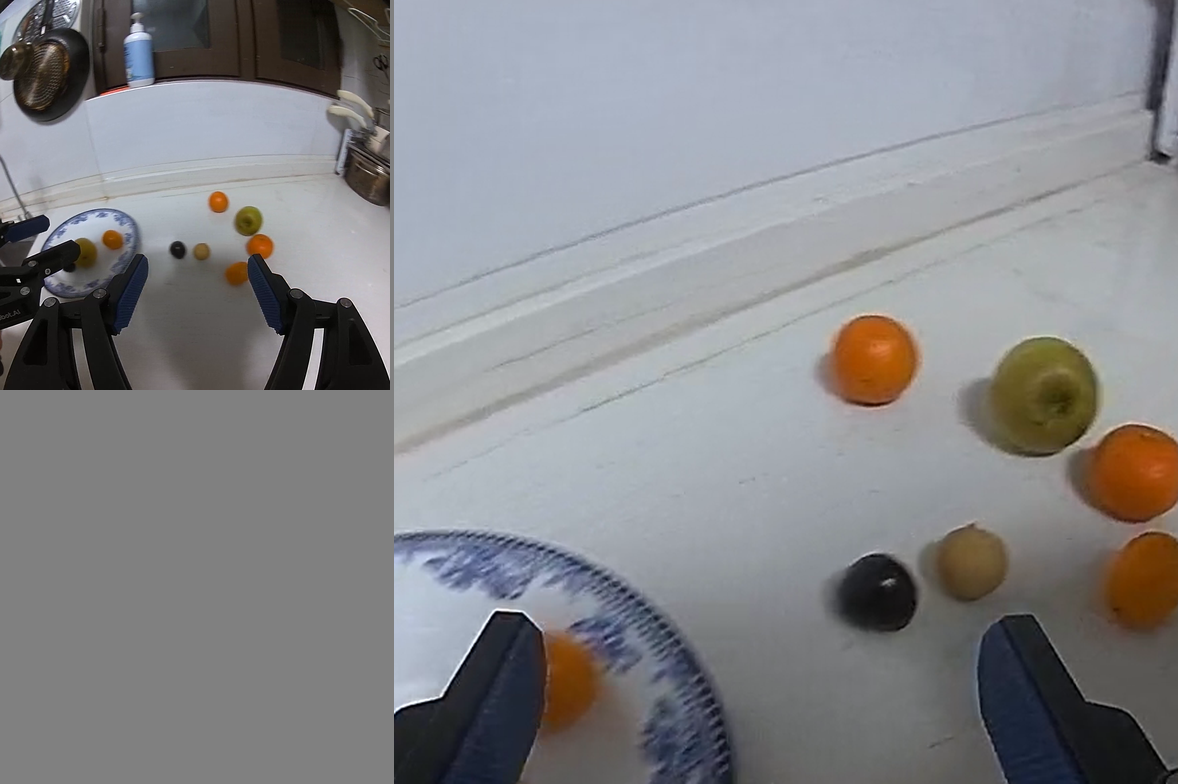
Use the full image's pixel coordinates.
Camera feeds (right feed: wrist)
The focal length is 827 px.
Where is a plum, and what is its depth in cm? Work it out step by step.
Position in the image: (880, 591)
Edges: (830, 593), (919, 593)
Span in pixels = 919 - 830 = 89 px
True span ≈ 3.0 cm
Depth = focal length · true span / span in pixels = 827 · 3.0 / 89 = 27.9 cm
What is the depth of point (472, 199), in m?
0.34
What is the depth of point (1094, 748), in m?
0.08
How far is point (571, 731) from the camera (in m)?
0.24
